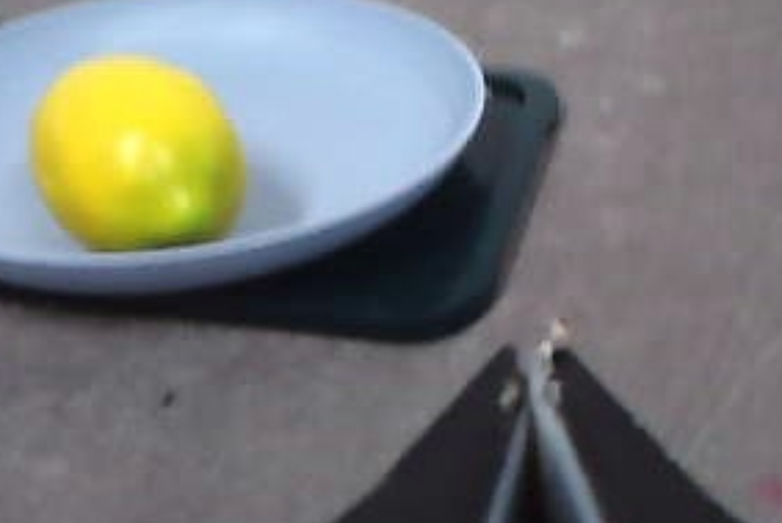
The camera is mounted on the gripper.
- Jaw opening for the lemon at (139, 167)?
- 5.8 cm
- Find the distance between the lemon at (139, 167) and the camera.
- 34.6 cm
